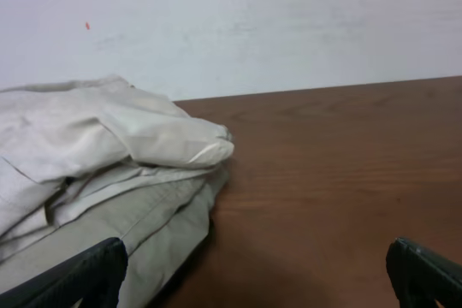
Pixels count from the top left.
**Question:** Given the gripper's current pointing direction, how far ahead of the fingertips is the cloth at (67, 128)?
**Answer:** About 12.5 centimetres.

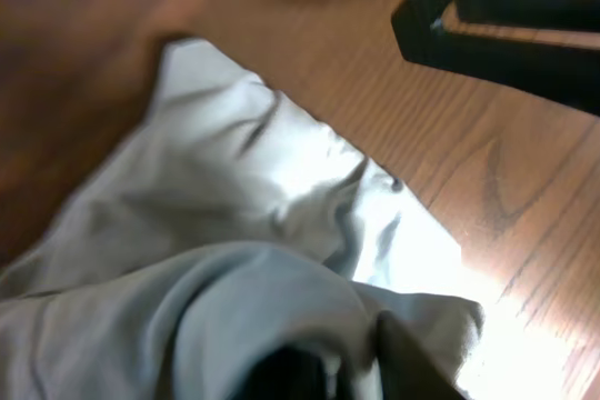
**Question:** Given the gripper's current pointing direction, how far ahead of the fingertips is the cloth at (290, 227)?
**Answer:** About 10.4 centimetres.

